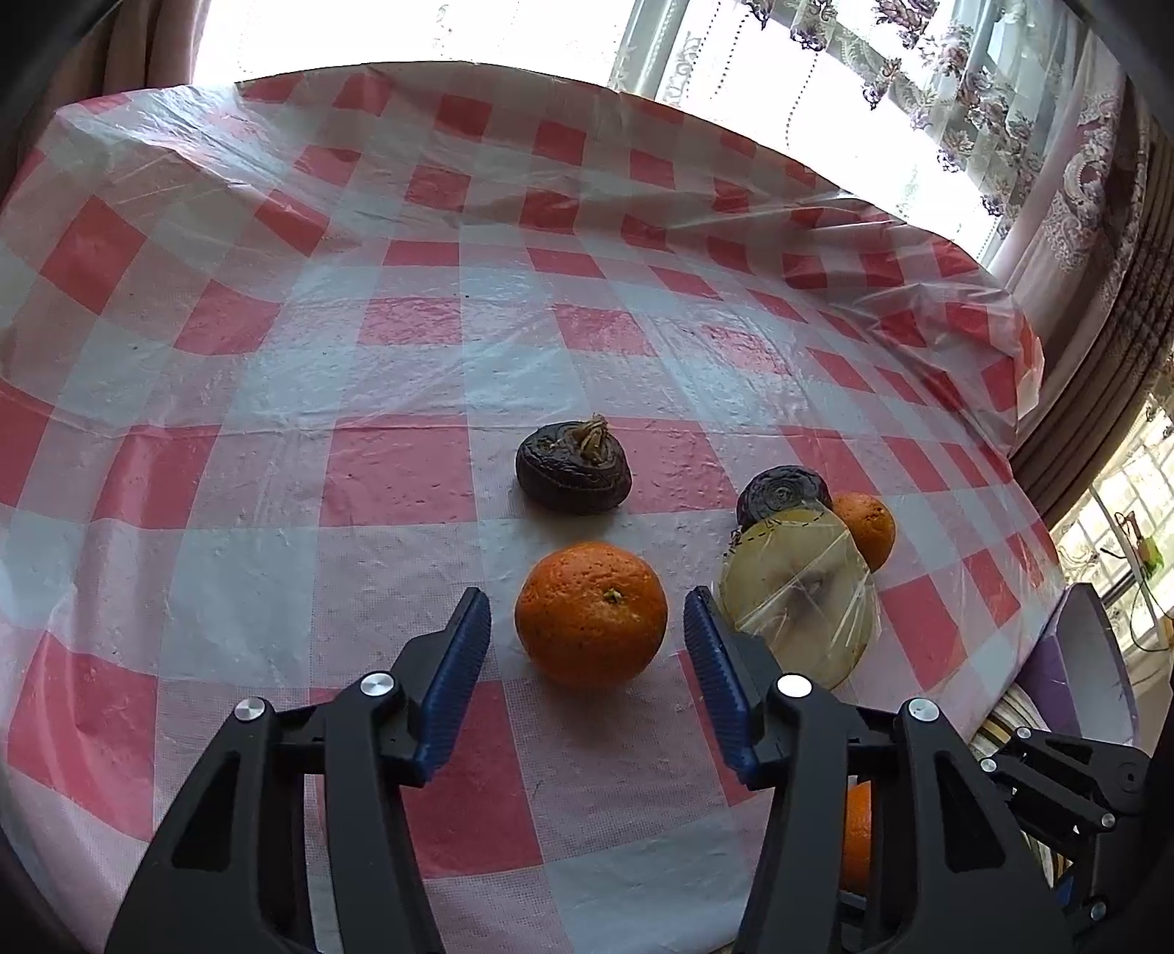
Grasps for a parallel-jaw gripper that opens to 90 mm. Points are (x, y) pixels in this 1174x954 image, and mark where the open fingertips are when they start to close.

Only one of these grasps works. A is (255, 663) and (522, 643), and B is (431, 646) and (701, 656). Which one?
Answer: B

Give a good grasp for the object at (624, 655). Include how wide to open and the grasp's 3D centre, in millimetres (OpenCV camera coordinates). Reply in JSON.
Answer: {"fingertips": [[489, 582], [673, 683]], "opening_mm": 61, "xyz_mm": [-2, 42, 125]}

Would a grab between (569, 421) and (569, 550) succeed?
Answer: Yes

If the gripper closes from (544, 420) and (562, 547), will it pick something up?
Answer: Yes

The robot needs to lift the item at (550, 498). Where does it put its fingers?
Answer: [[448, 486], [673, 475]]

